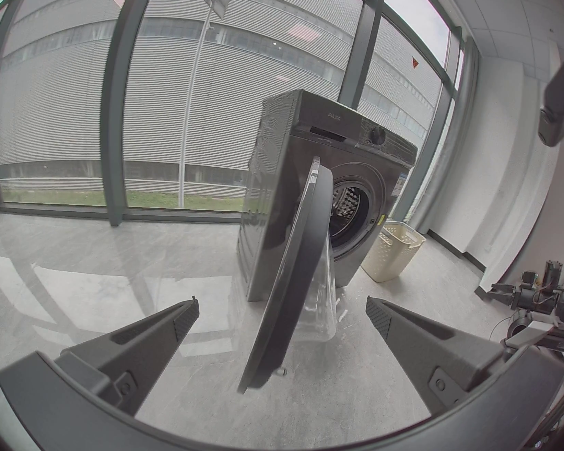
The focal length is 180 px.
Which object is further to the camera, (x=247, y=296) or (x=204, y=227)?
(x=204, y=227)

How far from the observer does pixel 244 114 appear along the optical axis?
97.4 centimetres

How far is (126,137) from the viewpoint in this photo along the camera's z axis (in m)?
0.772

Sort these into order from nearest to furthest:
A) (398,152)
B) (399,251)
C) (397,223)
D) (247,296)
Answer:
(398,152), (247,296), (399,251), (397,223)

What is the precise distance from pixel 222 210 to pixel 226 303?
746 mm

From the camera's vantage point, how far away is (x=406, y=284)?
1157 millimetres

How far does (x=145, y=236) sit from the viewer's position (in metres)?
0.923

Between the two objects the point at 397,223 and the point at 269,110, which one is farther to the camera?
the point at 397,223

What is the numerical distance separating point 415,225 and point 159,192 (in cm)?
281.1

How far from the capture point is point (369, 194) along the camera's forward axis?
63.9cm

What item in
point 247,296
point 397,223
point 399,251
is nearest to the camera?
point 247,296

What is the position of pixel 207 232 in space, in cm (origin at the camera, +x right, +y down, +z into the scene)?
(-49.2, 5.0, 113.1)

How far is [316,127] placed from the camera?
16.35 inches

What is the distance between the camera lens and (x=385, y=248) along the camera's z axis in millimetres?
1026

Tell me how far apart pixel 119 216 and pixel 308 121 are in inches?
49.44

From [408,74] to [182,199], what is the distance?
221.1cm

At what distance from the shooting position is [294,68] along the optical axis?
894 millimetres

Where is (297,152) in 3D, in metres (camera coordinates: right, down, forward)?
(0.043, -0.195, 0.450)

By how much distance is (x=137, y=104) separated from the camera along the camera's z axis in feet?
2.291

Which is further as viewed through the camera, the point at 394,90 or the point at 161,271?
the point at 394,90

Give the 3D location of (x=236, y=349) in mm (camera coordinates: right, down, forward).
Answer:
(-168, 470, 584)

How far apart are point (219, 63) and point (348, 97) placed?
882mm

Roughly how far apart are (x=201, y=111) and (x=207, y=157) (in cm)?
29.7
